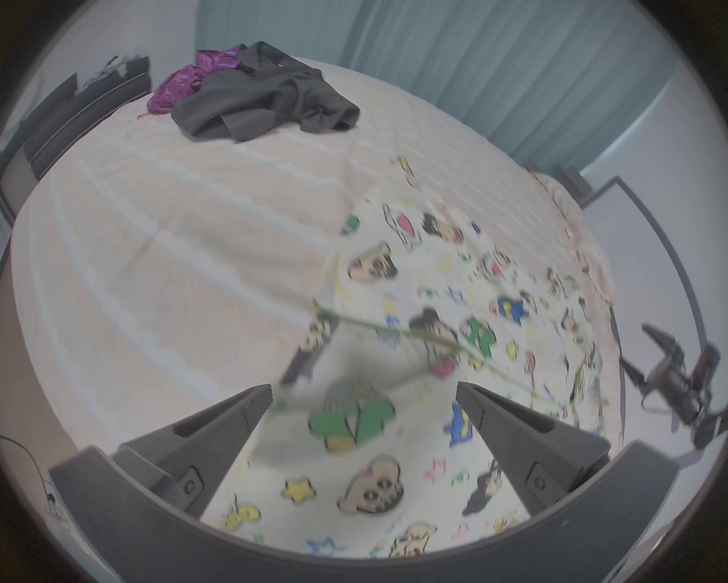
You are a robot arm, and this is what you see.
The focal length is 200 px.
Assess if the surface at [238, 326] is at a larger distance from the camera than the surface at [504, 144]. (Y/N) N
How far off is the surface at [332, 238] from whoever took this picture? approximately 0.178 metres
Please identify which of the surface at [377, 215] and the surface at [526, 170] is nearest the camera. the surface at [377, 215]
